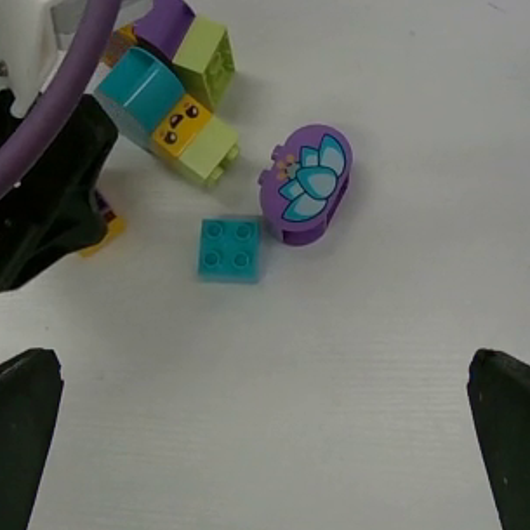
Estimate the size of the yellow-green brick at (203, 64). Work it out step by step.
Physical size ≈ 4.0 cm
Opposite edges: (190, 92), (223, 27)
Size in pixels = √((223 − 190)² + (92 − 27)²) = 73 px
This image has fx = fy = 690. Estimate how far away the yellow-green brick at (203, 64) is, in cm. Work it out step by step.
Distance = focal length × physical size ÷ size in pixels = 690 × 4.0 ÷ 73 = 37.8 cm
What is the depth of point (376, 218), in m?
0.390
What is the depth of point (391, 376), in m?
0.369
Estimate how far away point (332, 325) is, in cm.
37.7
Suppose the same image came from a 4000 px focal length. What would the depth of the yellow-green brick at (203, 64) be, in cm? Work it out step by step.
Distance = focal length × physical size ÷ size in pixels = 4000 × 4.0 ÷ 73 = 219.2 cm
